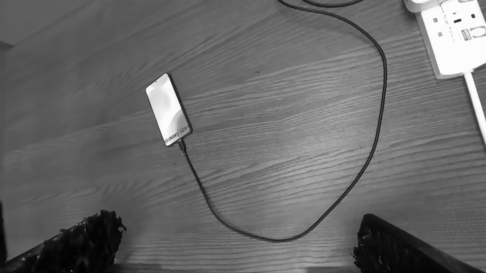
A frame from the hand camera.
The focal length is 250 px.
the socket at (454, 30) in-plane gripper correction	Right by 29.1 centimetres, up by 6.3 centimetres.
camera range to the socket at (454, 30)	33.5 centimetres.
